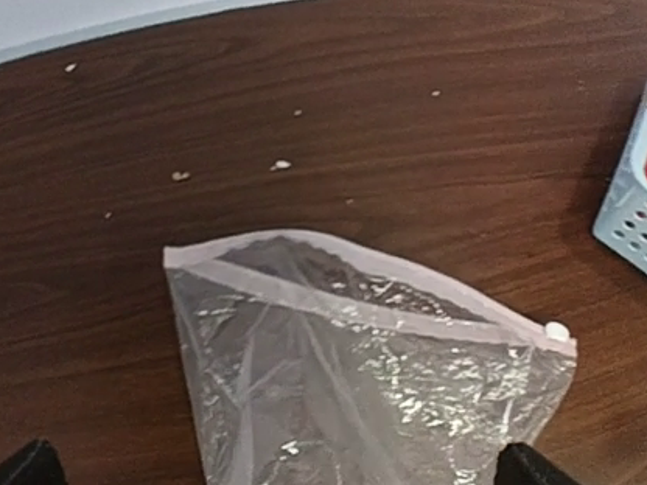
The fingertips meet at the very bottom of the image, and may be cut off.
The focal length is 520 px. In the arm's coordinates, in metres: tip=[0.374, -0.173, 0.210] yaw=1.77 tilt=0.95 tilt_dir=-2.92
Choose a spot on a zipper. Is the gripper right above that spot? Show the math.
Zipper: at (369, 294)
Going straight down, the gripper lands at: (290, 481)
Gap right in the picture ≈ 0.045 m
Gap up in the picture ≈ 0.102 m
Picture right, in the arm's axes = (cos(yaw), sin(yaw)) = (cos(1.77), sin(1.77)) = (-0.198, 0.980)
Picture up, in the arm's axes = (-sin(yaw), cos(yaw)) = (-0.980, -0.198)
Move = gap right × picture right + gap up × picture up = 0.045 × (-0.198, 0.980) + 0.102 × (-0.980, -0.198) = (-0.109, 0.024) m
New position = tip + move = (0.374, -0.173) + (-0.109, 0.024) = (0.265, -0.149) m
Distance to move = √((-0.109)² + 0.024²) = 0.112 m
Lined up (within 0.02 m)? 0.112 ≥ 0.02, so no
